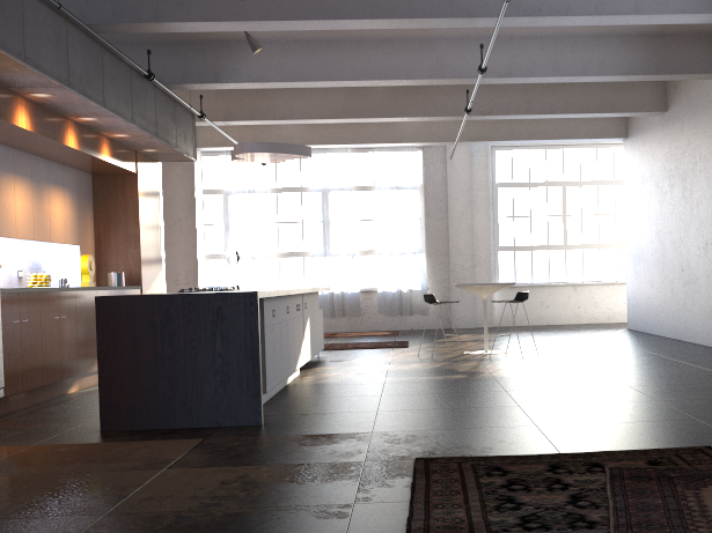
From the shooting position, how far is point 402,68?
12.7 m

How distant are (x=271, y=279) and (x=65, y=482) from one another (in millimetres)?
15598

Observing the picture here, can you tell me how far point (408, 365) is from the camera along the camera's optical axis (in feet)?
39.6

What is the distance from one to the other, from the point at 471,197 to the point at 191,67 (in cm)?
938

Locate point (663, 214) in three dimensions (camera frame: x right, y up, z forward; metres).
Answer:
(4.80, 0.82, 15.65)

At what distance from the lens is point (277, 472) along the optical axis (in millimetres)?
5509

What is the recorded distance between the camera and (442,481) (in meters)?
4.93

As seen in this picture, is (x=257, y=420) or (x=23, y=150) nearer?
(x=257, y=420)

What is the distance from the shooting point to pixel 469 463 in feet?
17.7

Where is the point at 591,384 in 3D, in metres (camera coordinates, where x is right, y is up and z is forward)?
(2.15, -1.08, 9.21)

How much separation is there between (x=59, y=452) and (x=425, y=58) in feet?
25.0

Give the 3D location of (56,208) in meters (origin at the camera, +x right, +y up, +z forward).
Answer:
(-3.28, 0.63, 11.76)

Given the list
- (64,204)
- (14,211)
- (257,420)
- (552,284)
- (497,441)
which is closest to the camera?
(497,441)

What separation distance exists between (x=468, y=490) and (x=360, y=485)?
2.04 feet

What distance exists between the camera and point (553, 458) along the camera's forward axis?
5.45 meters

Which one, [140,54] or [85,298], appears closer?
[85,298]

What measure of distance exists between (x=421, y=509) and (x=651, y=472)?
4.14 ft

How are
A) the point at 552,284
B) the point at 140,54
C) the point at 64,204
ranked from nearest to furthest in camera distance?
the point at 64,204 → the point at 140,54 → the point at 552,284

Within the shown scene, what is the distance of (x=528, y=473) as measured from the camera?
5.01m

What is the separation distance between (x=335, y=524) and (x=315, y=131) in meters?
14.7

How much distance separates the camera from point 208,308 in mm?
7457

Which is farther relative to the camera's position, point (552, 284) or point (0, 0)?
point (552, 284)

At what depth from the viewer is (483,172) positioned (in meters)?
21.0
